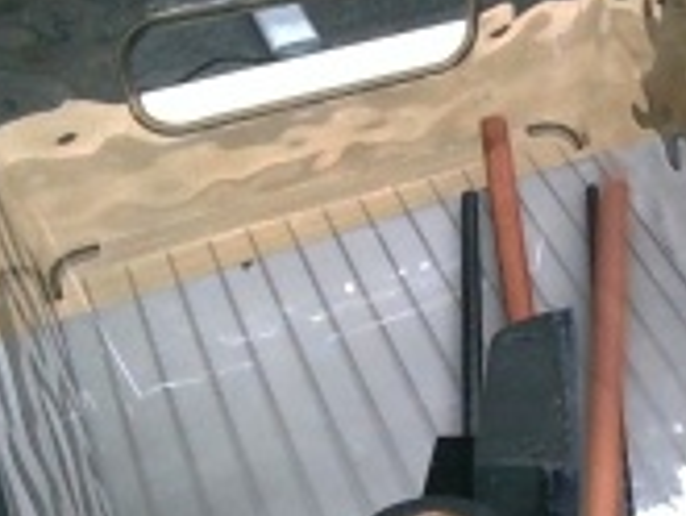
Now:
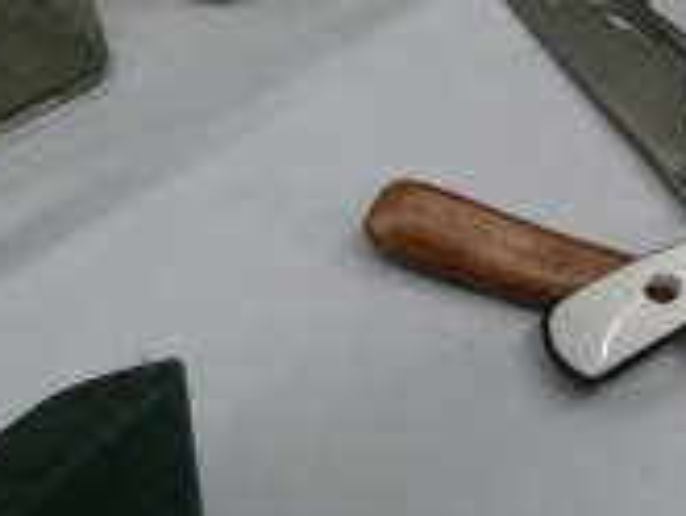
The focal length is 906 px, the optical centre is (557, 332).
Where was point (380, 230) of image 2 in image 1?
out of view
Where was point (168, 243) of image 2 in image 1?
out of view
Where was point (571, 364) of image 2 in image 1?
out of view
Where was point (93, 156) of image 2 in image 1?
out of view
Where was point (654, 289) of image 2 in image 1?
out of view
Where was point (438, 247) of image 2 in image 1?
out of view
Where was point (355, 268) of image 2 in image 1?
out of view
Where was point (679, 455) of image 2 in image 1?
out of view
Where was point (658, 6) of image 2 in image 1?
out of view
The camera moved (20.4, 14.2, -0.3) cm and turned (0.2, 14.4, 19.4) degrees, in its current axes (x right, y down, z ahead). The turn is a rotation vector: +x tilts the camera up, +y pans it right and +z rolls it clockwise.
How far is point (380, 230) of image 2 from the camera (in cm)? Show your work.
In image 1: out of view, so can't triangulate
Depth by eye ≈ 16.2 cm
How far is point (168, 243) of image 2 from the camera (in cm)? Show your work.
In image 1: out of view, so can't triangulate
Depth by eye ≈ 16.4 cm
